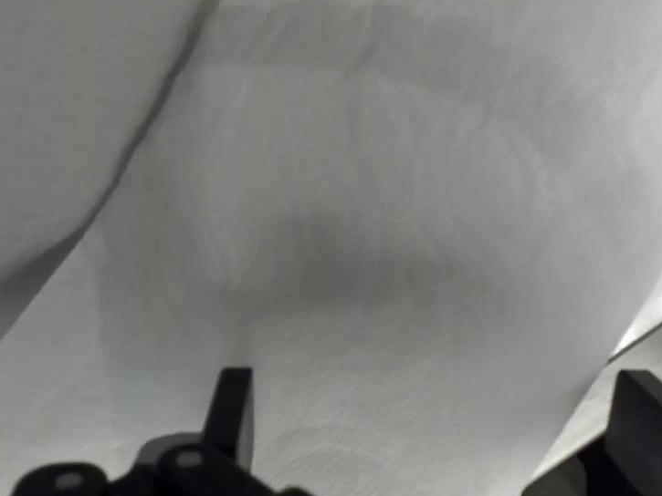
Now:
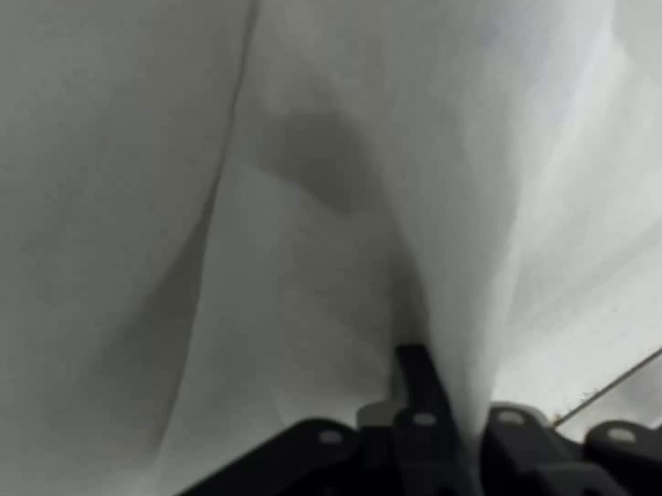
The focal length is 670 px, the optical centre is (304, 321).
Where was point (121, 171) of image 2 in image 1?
[153, 181]
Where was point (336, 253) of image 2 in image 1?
[353, 248]
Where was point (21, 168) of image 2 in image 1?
[61, 182]
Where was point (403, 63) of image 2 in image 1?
[414, 64]
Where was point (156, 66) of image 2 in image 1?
[180, 79]
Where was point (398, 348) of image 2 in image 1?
moved
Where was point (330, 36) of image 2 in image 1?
[343, 42]
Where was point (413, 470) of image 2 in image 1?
on the gripper
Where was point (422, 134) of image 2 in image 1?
[433, 132]
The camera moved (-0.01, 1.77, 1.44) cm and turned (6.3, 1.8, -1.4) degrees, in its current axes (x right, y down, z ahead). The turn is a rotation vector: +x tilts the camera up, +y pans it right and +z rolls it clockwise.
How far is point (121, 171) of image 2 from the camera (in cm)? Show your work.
Match in image 1: (153, 181)
Lens distortion: small
Without the rotation = (153, 181) rotated by (-6.3, -1.8, 1.4) degrees = (136, 252)
Disparity in y = 252 - 171 = 81 px
Pixels from centre = 252 - 321 = -69 px
Depth = (focal length · move down - pixels from centre · move ahead) / disparity = (670 · 1.77 - (-69) · 1.44) / 81 = (1185.9 - (-99.36)) / 81 = 1285.26 / 81 = 15.9 cm
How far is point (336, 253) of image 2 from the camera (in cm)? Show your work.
Match in image 1: (353, 248)
Lens distortion: small
Without the rotation = (353, 248) rotated by (-6.3, -1.8, 1.4) degrees = (332, 323)
Disparity in y = 323 - 253 = 70 px
Pixels from centre = 323 - 321 = 2 px
Depth = (focal length · move down - pixels from centre · move ahead) / disparity = (670 · 1.77 - 2 · 1.44) / 70 = (1185.9 - 2.88) / 70 = 1183.02 / 70 = 16.9 cm
